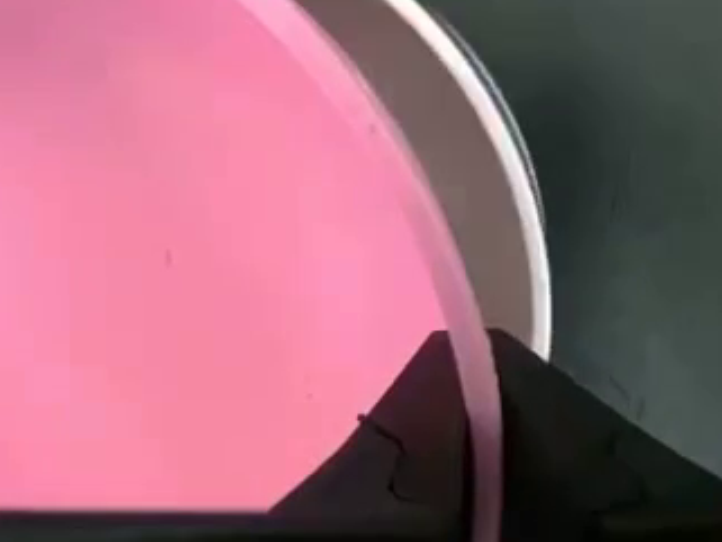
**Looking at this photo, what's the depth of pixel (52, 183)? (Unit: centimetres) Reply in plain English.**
Relative to the camera, pixel (52, 183) sits at a depth of 12.5 centimeters.

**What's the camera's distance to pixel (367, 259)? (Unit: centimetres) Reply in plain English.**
Measured from the camera, pixel (367, 259) is 11.0 centimeters away.

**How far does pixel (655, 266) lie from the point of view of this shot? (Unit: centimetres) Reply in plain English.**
The z-distance from the camera to pixel (655, 266) is 22.2 centimeters.

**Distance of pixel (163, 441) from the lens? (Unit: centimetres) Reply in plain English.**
The camera depth at pixel (163, 441) is 13.1 centimeters.

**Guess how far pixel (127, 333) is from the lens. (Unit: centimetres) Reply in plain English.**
The picture puts pixel (127, 333) at a depth of 13.0 centimeters.

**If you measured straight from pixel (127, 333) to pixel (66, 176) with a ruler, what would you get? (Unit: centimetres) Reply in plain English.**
Pixel (127, 333) and pixel (66, 176) are 2.9 centimeters apart.

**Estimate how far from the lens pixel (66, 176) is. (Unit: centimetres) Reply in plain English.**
The camera depth at pixel (66, 176) is 12.4 centimeters.

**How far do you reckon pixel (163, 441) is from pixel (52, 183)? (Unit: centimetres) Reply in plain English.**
The vector from pixel (163, 441) to pixel (52, 183) has a length of 4.8 centimeters.

